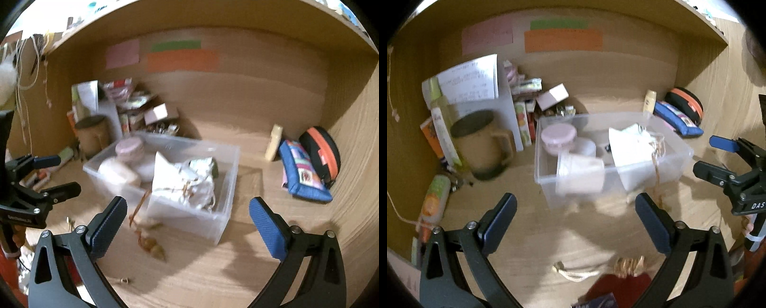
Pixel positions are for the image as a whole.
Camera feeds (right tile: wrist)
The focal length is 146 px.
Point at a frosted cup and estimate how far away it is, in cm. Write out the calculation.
Location: (580, 174)
Opposite edges: (556, 172), (604, 175)
Size in pixels = √((604 − 556)² + (175 − 172)²) = 48 px
Actual size ≈ 6.0 cm
Distance = focal length × actual size ÷ size in pixels = 146 × 6.0 ÷ 48 = 18.2 cm
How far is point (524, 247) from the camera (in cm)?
15.5
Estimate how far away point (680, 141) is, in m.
0.22
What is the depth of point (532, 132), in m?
0.32
